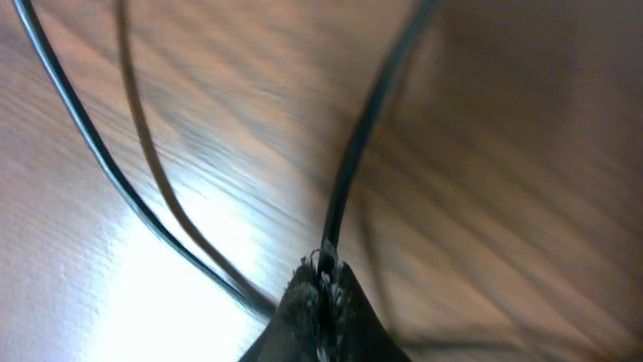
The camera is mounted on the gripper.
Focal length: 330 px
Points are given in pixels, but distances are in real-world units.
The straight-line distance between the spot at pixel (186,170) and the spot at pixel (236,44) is 0.053 m.
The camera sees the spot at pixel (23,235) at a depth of 0.132 m.
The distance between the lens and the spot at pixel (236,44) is 0.123 m.
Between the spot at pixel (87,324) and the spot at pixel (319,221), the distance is 0.110 m.
